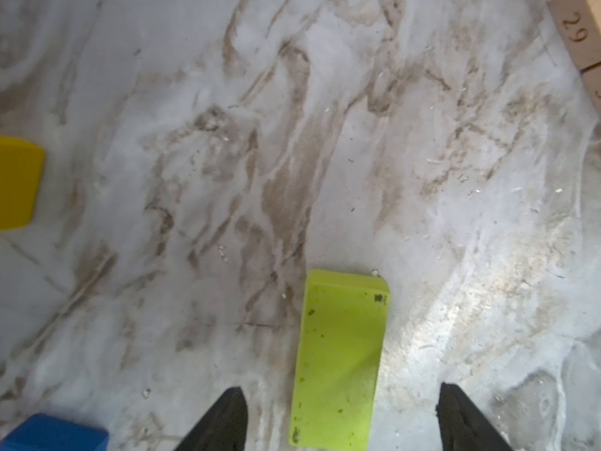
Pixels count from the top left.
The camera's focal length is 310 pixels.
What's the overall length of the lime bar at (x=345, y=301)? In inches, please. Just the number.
2.4
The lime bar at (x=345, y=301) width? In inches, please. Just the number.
1.1
